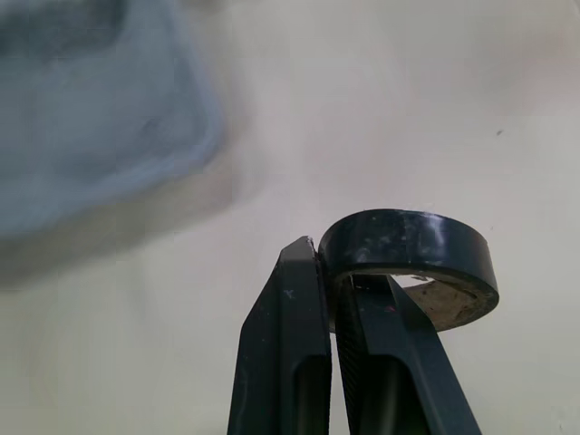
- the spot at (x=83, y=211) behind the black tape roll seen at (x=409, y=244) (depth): 52 mm
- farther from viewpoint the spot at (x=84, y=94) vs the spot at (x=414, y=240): the spot at (x=84, y=94)
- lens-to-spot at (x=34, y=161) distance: 118 mm
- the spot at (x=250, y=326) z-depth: 66 mm
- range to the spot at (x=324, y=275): 75 mm
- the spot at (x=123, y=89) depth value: 124 mm
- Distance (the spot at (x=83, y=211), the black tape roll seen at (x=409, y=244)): 106 mm
